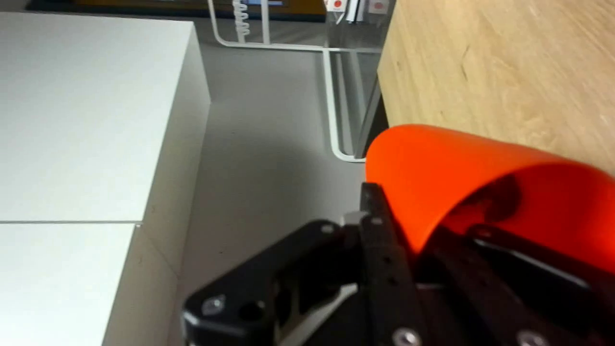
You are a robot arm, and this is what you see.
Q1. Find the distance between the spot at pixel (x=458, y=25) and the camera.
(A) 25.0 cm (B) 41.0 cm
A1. (B) 41.0 cm

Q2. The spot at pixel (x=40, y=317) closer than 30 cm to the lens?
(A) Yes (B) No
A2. (B) No

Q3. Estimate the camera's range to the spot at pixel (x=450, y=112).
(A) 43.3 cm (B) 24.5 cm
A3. (A) 43.3 cm

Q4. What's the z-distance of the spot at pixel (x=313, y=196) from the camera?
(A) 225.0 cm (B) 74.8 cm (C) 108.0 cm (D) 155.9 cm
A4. (C) 108.0 cm

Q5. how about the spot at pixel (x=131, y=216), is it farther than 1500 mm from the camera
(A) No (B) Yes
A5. (A) No

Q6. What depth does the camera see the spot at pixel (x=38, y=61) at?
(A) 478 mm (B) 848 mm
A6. (B) 848 mm

